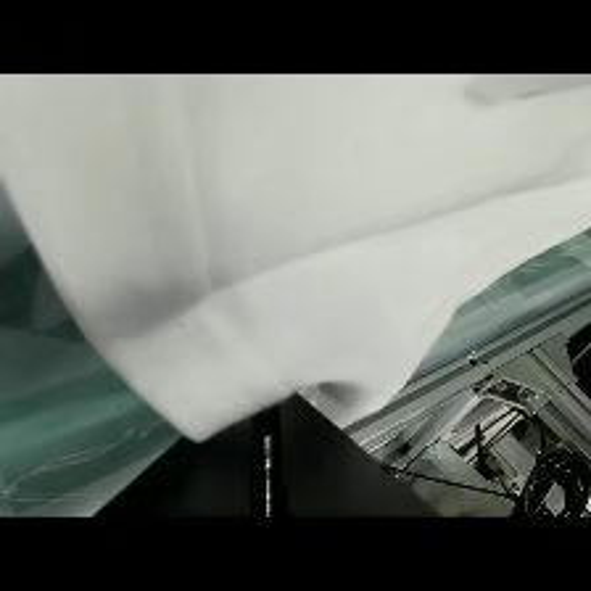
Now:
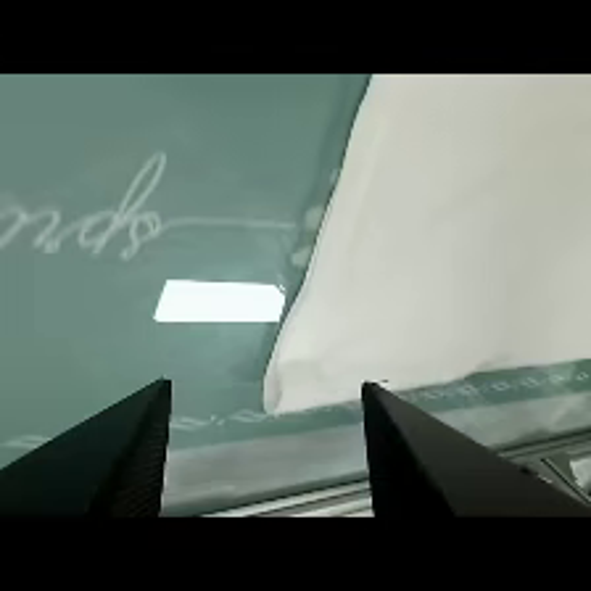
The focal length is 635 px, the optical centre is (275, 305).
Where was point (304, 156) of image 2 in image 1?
out of view
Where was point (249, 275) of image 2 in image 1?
out of view
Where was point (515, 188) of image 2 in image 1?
out of view
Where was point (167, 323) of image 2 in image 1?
out of view
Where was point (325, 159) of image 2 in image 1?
out of view
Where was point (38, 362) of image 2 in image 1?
out of view
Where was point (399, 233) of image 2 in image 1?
out of view
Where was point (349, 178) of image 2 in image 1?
out of view
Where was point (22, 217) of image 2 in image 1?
out of view
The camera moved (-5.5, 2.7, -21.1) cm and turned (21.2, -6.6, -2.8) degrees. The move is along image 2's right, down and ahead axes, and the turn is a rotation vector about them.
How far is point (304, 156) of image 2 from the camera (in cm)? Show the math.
Same point in image 1: out of view, so can't triangulate
Depth by eye: about 25.9 cm
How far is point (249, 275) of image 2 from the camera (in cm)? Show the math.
Same point in image 1: out of view, so can't triangulate
Depth by eye: about 27.9 cm
